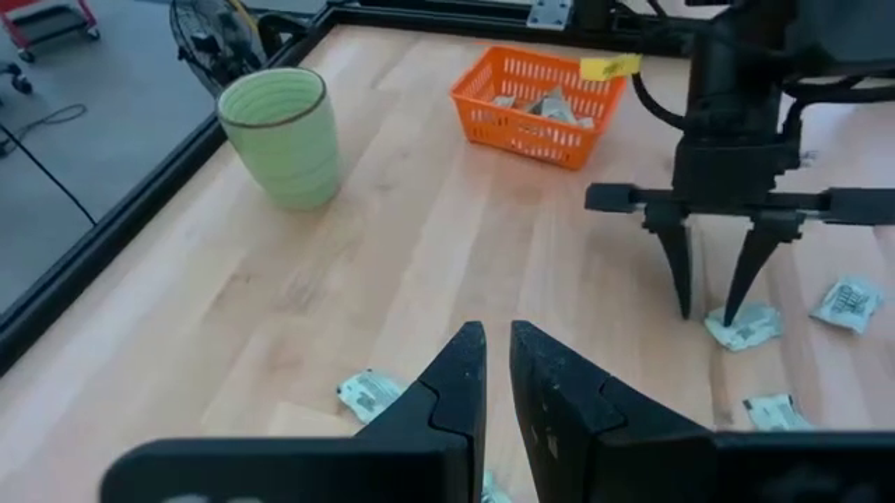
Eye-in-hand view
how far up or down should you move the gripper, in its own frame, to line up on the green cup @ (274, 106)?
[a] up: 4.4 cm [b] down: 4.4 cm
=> [a] up: 4.4 cm
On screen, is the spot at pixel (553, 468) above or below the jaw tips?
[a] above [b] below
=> [b] below
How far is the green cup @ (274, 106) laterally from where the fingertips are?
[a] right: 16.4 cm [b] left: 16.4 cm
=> [b] left: 16.4 cm
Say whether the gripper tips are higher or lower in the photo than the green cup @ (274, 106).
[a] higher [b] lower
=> [b] lower
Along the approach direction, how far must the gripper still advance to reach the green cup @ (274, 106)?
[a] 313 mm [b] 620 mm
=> [a] 313 mm
